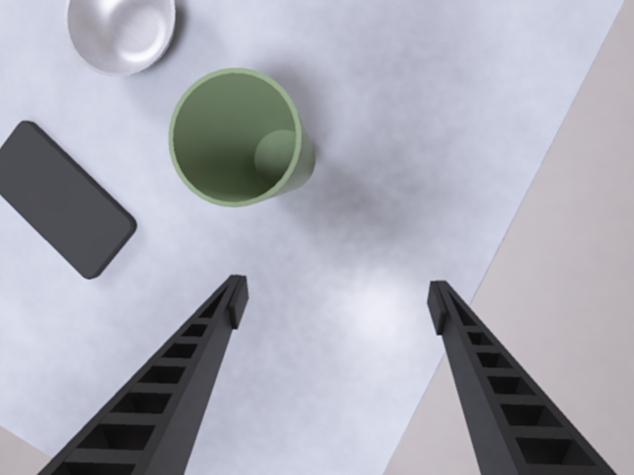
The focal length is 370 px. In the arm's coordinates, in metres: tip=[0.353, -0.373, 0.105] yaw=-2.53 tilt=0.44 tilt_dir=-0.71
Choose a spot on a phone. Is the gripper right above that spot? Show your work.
Phone: at (60, 199)
Going straight down, the gripper lands at: (364, 237)
Error right in the image ≈ -0.281 m
Error up in the image ≈ 0.025 m
Image right, in the arm's axes = (cos(yaw), sin(yaw)) = (cos(-2.53), sin(-2.53)) = (-0.819, -0.574)
Image up, in the arm's axes = (-sin(yaw), cos(yaw)) = (0.574, -0.819)
Move = error right × image right + error up × image up = -0.281 × (-0.819, -0.574) + 0.025 × (0.574, -0.819) = (0.244, 0.141) m
Target = tip + move = (0.353, -0.373) + (0.244, 0.141) = (0.597, -0.232) m
Distance to move = √(0.244² + 0.141²) = 0.282 m
Lined up (within 0.02 m)? 0.282 ≥ 0.02, so no
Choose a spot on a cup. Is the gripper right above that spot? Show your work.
Cup: at (238, 139)
Going straight down, the gripper lands at: (364, 237)
Error right in the image ≈ -0.098 m
Error up in the image ≈ 0.076 m
Image right, in the arm's axes = (cos(yaw), sin(yaw)) = (cos(-2.53), sin(-2.53)) = (-0.819, -0.574)
Image up, in the arm's axes = (-sin(yaw), cos(yaw)) = (0.574, -0.819)
Move = error right × image right + error up × image up = -0.098 × (-0.819, -0.574) + 0.076 × (0.574, -0.819) = (0.124, -0.006) m
Target = tip + move = (0.353, -0.373) + (0.124, -0.006) = (0.477, -0.379) m
Distance to move = √(0.124² + (-0.006)²) = 0.124 m
Lined up (within 0.02 m)? 0.124 ≥ 0.02, so no
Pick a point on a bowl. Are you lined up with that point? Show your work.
Bowl: at (120, 16)
Going straight down, the gripper lands at: (364, 237)
Error right in the image ≈ -0.225 m
Error up in the image ≈ 0.192 m
Image right, in the arm's axes = (cos(yaw), sin(yaw)) = (cos(-2.53), sin(-2.53)) = (-0.819, -0.574)
Image up, in the arm's axes = (-sin(yaw), cos(yaw)) = (0.574, -0.819)
Move = error right × image right + error up × image up = -0.225 × (-0.819, -0.574) + 0.192 × (0.574, -0.819) = (0.294, -0.028) m
Target = tip + move = (0.353, -0.373) + (0.294, -0.028) = (0.647, -0.401) m
Distance to move = √(0.294² + (-0.028)²) = 0.295 m
Lined up (within 0.02 m)? 0.295 ≥ 0.02, so no
